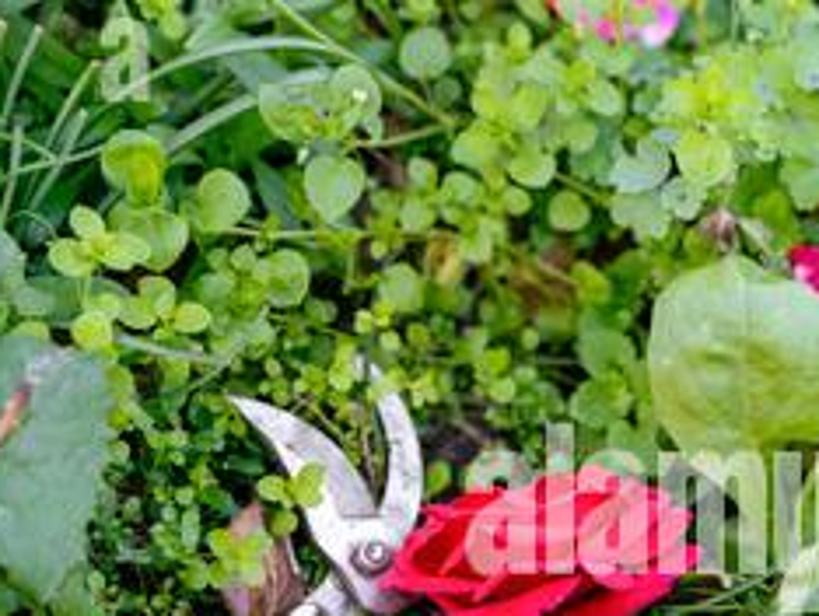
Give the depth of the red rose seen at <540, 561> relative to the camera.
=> 88.5 centimeters
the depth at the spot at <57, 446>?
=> 84.8 centimeters
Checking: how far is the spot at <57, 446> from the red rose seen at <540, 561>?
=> 15.5 centimeters
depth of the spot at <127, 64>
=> 96.2 centimeters
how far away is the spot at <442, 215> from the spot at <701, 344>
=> 14.0 centimeters
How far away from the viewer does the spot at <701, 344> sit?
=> 92.6 centimeters
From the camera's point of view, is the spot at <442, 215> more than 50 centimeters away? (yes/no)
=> yes
